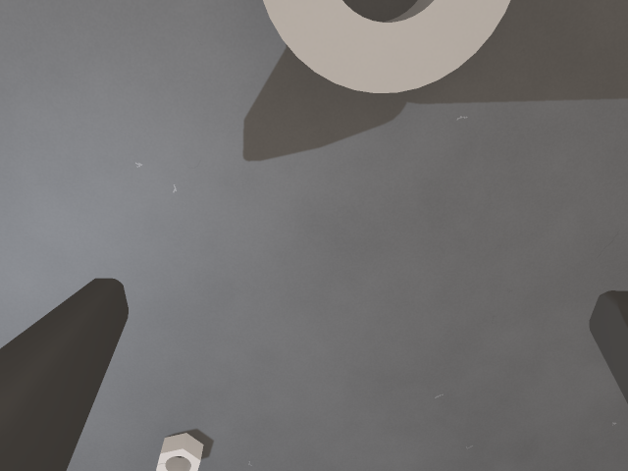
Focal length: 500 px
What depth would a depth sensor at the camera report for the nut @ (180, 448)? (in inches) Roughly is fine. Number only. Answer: 8
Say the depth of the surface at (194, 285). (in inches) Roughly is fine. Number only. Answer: 7
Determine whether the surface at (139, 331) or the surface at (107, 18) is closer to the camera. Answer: surface at (107, 18)
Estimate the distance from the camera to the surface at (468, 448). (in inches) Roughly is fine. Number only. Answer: 9
